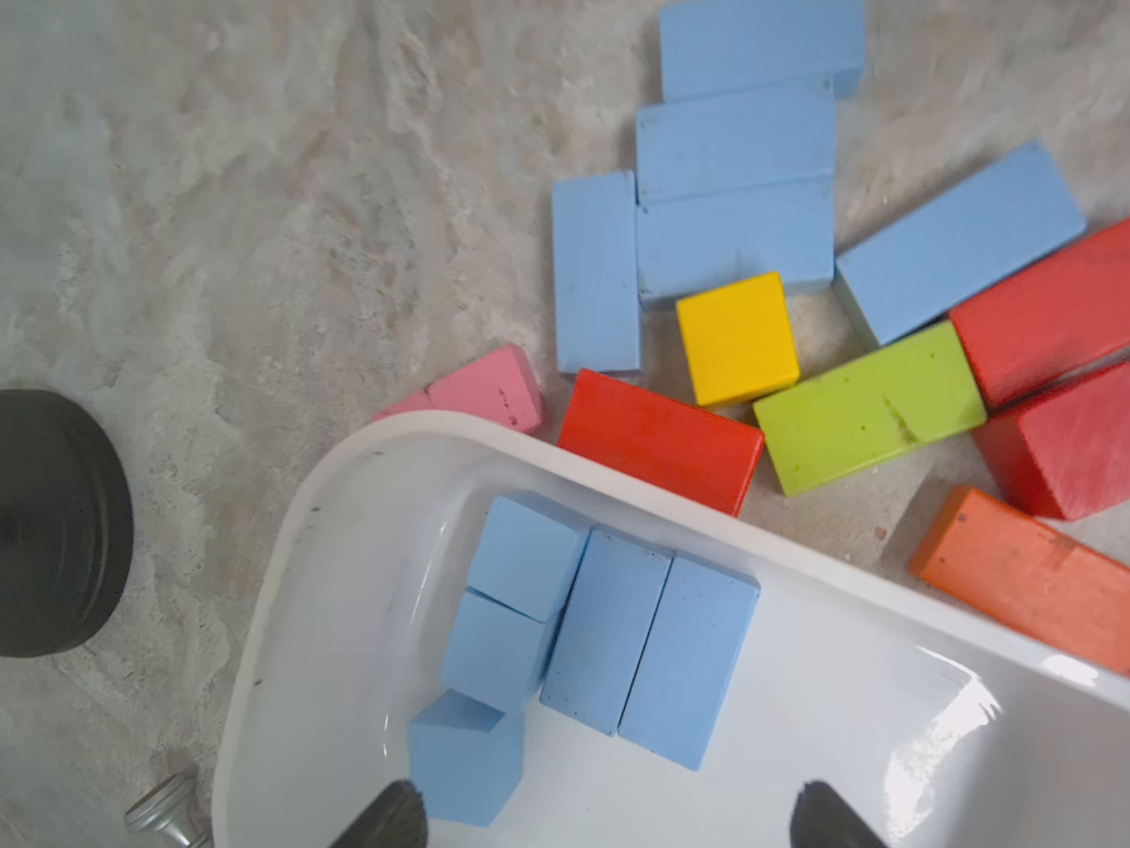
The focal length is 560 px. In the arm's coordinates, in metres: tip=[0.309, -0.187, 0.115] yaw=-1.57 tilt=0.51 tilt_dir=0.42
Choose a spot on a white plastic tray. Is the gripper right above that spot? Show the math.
White plastic tray: pixel (1090, 829)
Spot straight below the gripper: (668, 656)
Offset right in the picture: about 0.116 m
Offset up in the picture: about -0.039 m
Picture right, in the arm's axes = (cos(yaw), sin(yaw)) = (cos(-1.57), sin(-1.57)) = (0.001, -1.000)
Picture up, in the arm's axes = (-sin(yaw), cos(yaw)) = (1.000, 0.001)
Move = offset right * picture right + offset up * picture up = 0.116 * (0.001, -1.000) + (-0.039) * (1.000, 0.001) = (-0.039, -0.116) m
New position = tip + move = (0.309, -0.187) + (-0.039, -0.116) = (0.270, -0.303) m
Distance to move = sqrt((-0.039)^2 + (-0.116)^2) = 0.122 m
Lined up (within 0.02 m)? 0.122 >= 0.02, so no
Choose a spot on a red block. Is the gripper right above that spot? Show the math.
Red block: pixel (680, 447)
Spot straight below the gripper: (668, 656)
Offset right in the picture: about 0.004 m
Offset up in the picture: about 0.060 m
Picture right, in the arm's axes = (cos(yaw), sin(yaw)) = (cos(-1.57), sin(-1.57)) = (0.001, -1.000)
Picture up, in the arm's axes = (-sin(yaw), cos(yaw)) = (1.000, 0.001)
Move = offset right * picture right + offset up * picture up = 0.004 * (0.001, -1.000) + 0.060 * (1.000, 0.001) = (0.060, -0.004) m
New position = tip + move = (0.309, -0.187) + (0.060, -0.004) = (0.369, -0.191) m
Distance to move = sqrt(0.060^2 + (-0.004)^2) = 0.060 m
Lined up (within 0.02 m)? 0.060 >= 0.02, so no
